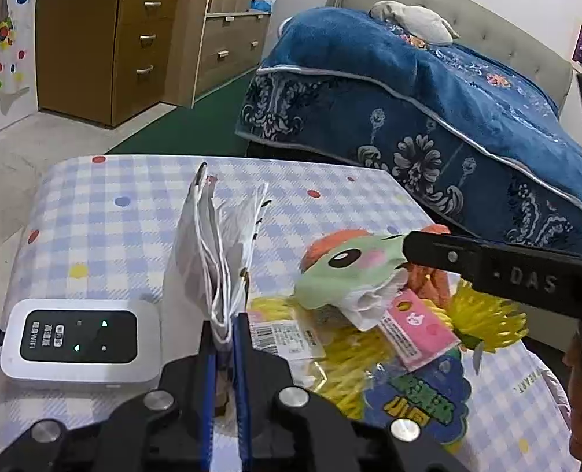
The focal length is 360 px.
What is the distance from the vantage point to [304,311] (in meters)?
0.213

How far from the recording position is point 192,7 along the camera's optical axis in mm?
1260

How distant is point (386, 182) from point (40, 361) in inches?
17.98

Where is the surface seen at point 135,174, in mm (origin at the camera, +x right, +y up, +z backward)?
(-156, 64, -335)

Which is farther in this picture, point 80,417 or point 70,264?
point 70,264

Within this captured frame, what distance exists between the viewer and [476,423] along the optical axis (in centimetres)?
22.4

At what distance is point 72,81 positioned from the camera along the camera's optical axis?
1.135 meters

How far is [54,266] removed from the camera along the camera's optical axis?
0.220 m

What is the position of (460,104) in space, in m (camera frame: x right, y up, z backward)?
(0.293, 0.216, -0.522)

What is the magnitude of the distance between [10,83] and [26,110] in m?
0.171

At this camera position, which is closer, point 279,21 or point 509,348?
point 509,348

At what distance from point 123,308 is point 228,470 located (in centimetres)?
11.5

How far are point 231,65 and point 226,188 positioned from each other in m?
1.780

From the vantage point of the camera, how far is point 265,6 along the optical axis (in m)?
2.086

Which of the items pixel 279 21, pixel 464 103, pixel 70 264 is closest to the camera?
pixel 70 264

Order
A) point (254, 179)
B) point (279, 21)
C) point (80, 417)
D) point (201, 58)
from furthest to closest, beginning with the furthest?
point (279, 21) → point (201, 58) → point (254, 179) → point (80, 417)

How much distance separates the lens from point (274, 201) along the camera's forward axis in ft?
1.197

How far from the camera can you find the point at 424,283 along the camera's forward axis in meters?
0.250

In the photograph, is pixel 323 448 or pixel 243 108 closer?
pixel 323 448

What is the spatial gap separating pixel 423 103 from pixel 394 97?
0.050 metres

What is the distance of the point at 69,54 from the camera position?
1.062 meters

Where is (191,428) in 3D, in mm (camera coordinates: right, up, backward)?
(-20, -43, -68)

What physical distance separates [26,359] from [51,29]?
146.5 centimetres
